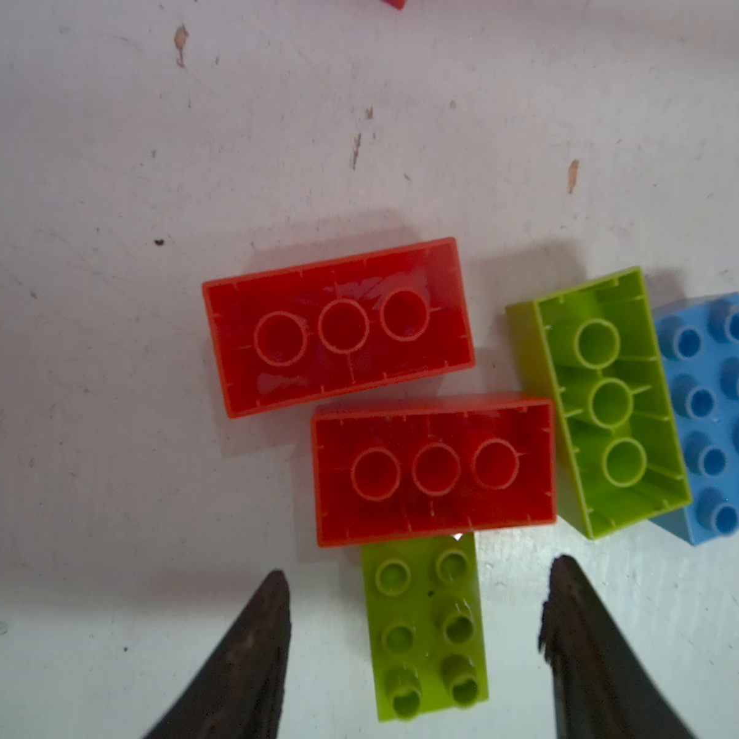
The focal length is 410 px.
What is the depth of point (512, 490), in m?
0.115
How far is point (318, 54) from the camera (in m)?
0.121
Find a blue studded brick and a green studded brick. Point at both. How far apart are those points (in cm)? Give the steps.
Blue studded brick: pixel (721, 417), depth ≈ 12.0 cm
Green studded brick: pixel (423, 630), depth ≈ 11.6 cm
Offset in the image plane ≈ 10.3 cm
Depth offset = 12.0 − 11.6 = 0.4 cm
Straight-line distance = √(offset in the image plane² + depth offset²) = √(10.3² + 0.4²) = 10.3 cm
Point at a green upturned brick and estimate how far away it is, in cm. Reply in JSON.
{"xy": [601, 402], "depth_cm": 11.7}
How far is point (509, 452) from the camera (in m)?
0.109
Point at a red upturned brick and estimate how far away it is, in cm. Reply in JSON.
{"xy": [434, 470], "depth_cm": 11.0}
